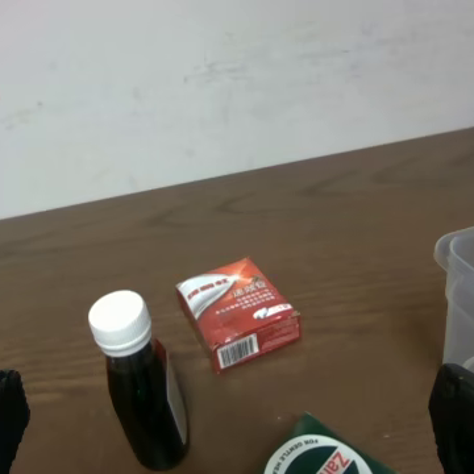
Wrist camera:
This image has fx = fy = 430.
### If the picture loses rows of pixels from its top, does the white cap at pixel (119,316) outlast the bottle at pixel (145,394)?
no

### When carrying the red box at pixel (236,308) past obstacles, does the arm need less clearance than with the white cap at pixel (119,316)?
no

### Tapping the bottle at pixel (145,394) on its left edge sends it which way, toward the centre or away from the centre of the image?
toward the centre

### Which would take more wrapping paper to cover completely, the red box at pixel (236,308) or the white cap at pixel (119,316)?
the red box

